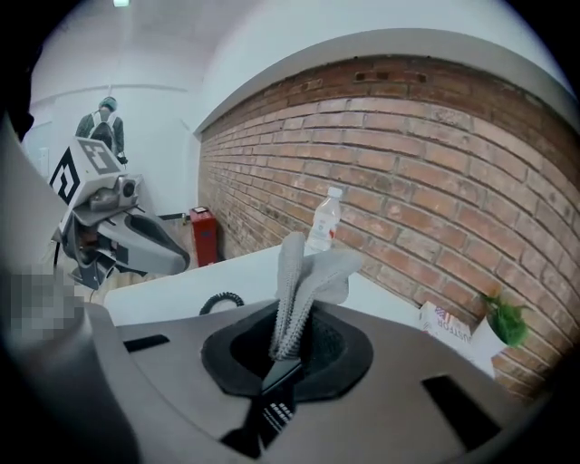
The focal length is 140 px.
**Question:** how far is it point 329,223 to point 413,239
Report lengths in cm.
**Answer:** roughly 23 centimetres

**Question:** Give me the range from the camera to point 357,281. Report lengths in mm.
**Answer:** That's 368 millimetres.

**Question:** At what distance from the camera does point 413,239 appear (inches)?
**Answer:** It's about 11 inches away.

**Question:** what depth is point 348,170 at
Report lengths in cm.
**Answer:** Approximately 38 centimetres.

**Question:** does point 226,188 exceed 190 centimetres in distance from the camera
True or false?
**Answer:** false

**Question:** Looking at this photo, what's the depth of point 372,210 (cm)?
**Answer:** 35 centimetres.

